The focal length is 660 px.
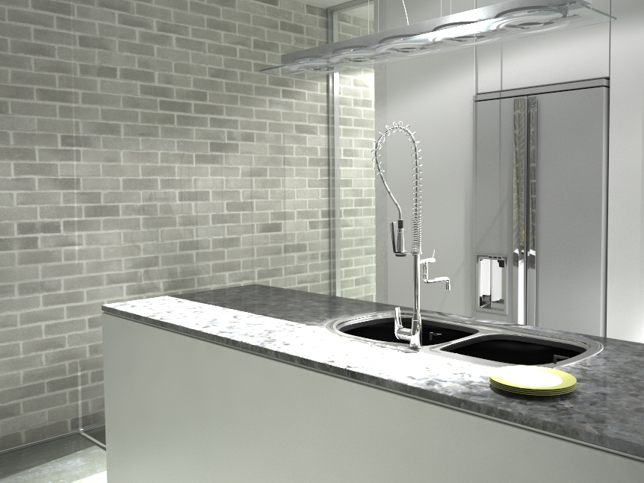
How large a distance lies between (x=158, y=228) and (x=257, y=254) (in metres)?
0.87

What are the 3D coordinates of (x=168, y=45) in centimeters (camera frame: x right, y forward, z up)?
(-104, 447, 132)

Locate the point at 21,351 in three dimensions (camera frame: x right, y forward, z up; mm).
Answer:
(-1762, 3909, -643)

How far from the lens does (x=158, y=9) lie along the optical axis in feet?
14.4

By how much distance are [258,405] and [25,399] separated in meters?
2.31

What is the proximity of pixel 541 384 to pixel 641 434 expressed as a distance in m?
0.32

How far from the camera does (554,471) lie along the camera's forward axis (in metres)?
1.48

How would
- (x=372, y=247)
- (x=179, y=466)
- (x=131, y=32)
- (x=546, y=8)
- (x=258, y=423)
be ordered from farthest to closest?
1. (x=372, y=247)
2. (x=131, y=32)
3. (x=179, y=466)
4. (x=258, y=423)
5. (x=546, y=8)

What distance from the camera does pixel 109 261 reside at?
426 cm

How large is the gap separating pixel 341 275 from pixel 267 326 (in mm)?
3023

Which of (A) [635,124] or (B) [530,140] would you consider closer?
(A) [635,124]

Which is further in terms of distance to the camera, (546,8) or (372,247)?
(372,247)

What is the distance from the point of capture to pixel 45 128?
394 cm

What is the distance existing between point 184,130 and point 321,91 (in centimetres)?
137

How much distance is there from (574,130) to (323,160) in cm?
255

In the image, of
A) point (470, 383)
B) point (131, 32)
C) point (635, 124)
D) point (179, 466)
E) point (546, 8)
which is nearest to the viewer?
point (470, 383)

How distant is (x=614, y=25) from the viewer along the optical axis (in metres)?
3.16

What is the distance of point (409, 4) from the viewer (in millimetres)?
4041

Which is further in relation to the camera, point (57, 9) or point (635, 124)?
point (57, 9)

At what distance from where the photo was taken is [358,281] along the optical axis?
212 inches

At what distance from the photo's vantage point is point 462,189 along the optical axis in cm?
385

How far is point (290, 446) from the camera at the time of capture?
2.14m

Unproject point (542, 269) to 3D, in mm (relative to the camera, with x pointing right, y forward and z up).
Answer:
(1156, 3476, -145)
